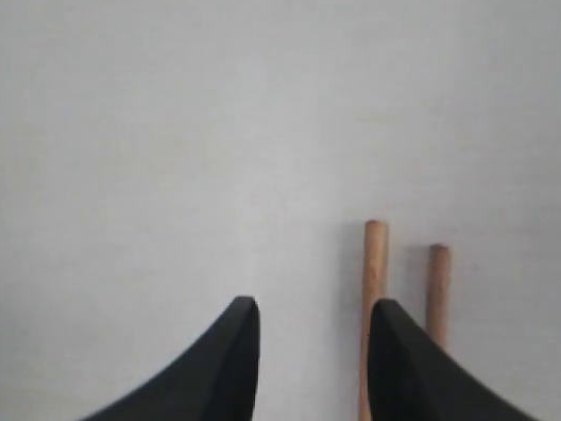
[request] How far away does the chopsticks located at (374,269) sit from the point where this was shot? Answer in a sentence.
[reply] The chopsticks located at (374,269) sits 0.163m from the camera.
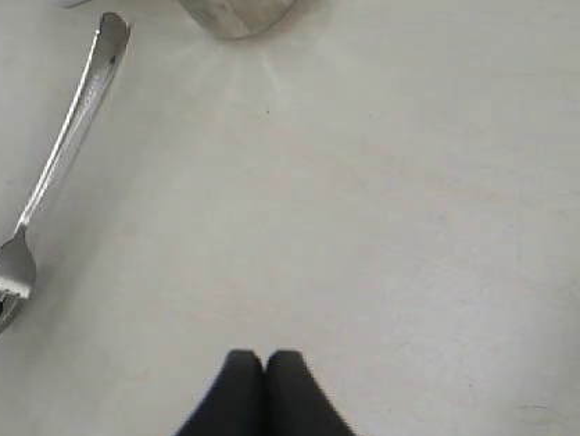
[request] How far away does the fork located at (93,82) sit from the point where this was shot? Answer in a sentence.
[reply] The fork located at (93,82) sits 0.385m from the camera.
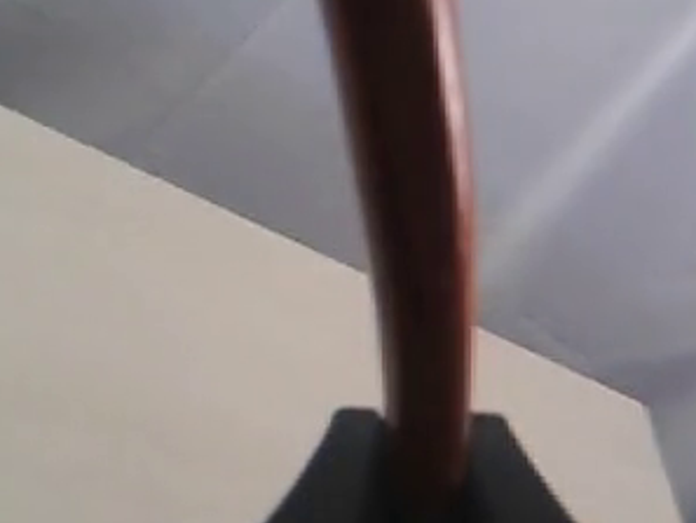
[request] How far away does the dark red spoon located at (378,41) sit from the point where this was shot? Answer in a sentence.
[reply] The dark red spoon located at (378,41) sits 0.075m from the camera.
